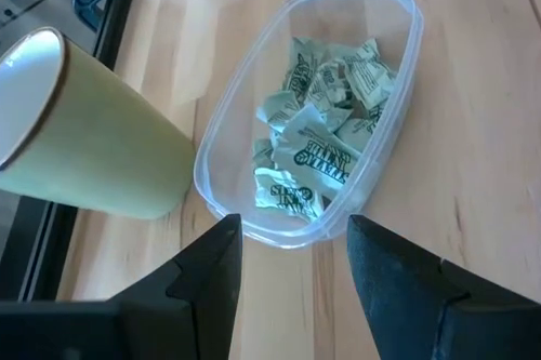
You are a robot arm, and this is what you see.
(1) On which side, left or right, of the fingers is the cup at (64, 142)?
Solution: Relative to the gripper, the cup at (64, 142) is on the left.
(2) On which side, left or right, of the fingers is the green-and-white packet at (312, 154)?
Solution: Relative to the gripper, the green-and-white packet at (312, 154) is on the right.
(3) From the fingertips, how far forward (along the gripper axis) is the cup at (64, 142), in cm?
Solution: Ignoring sideways offset, the cup at (64, 142) is ahead of the fingertips along the gripper's axis by 7.2 centimetres.
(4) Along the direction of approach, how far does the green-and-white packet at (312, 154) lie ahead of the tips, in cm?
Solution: Looking down the gripper's axis, the fingertips are behind the green-and-white packet at (312, 154) by 7.2 centimetres.
